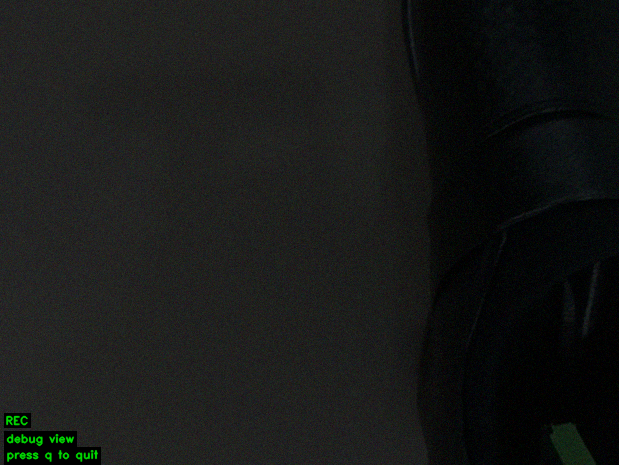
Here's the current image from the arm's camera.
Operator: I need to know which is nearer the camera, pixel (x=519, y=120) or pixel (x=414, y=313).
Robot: When pixel (x=519, y=120) and pixel (x=414, y=313) are compared by distance to the camera, the closer is pixel (x=519, y=120).
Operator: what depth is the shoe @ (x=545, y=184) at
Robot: The z-distance from the camera to the shoe @ (x=545, y=184) is 127 mm.
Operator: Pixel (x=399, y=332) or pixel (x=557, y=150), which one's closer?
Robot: Between pixel (x=399, y=332) and pixel (x=557, y=150), the nearer to the camera turns out to be pixel (x=557, y=150).
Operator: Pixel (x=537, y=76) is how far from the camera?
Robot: Looking through the camera, pixel (x=537, y=76) is about 138 mm away.
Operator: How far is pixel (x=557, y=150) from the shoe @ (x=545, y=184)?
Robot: Pixel (x=557, y=150) and the shoe @ (x=545, y=184) are 9 mm apart.
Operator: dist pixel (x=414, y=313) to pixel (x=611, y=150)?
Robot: The distance of pixel (x=414, y=313) from pixel (x=611, y=150) is about 117 mm.
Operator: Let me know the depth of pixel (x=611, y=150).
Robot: Looking through the camera, pixel (x=611, y=150) is about 127 mm away.
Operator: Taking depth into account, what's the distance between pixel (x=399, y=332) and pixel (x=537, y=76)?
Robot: Measured point to point, pixel (x=399, y=332) and pixel (x=537, y=76) are 122 mm apart.
